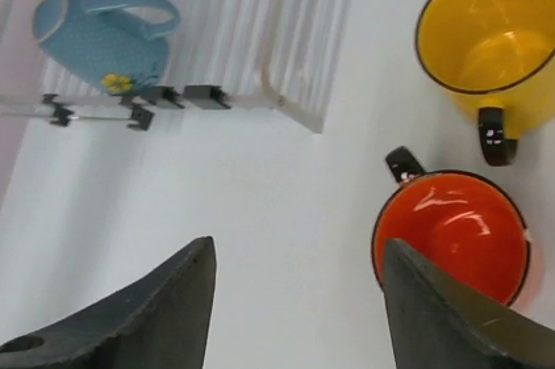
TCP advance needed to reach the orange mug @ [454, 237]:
11 cm
